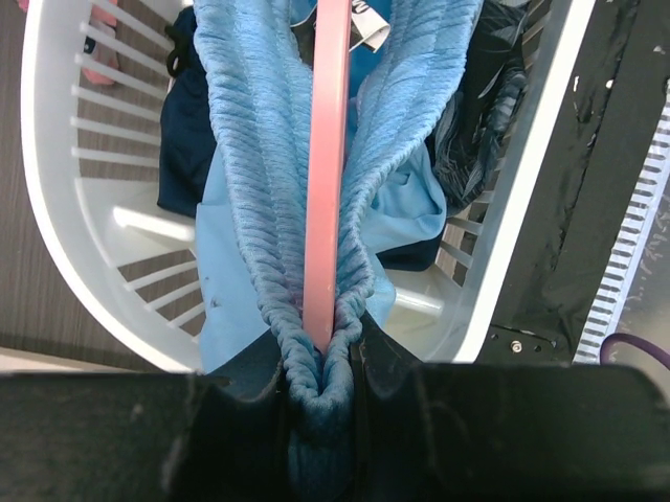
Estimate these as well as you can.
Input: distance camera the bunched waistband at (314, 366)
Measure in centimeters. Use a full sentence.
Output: From where the picture was taken, the bunched waistband at (314, 366) is about 10 cm away.
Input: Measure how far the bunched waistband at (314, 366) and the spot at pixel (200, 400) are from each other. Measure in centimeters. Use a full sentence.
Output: The segment joining the bunched waistband at (314, 366) and the spot at pixel (200, 400) has a length of 7 cm.
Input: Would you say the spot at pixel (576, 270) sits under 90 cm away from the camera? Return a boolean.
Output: true
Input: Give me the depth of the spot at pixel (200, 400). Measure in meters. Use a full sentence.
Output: The spot at pixel (200, 400) appears at a camera distance of 0.03 m.
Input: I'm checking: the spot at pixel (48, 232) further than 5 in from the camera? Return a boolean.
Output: true
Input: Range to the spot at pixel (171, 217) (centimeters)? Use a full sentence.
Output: The spot at pixel (171, 217) lies at roughly 34 cm from the camera.
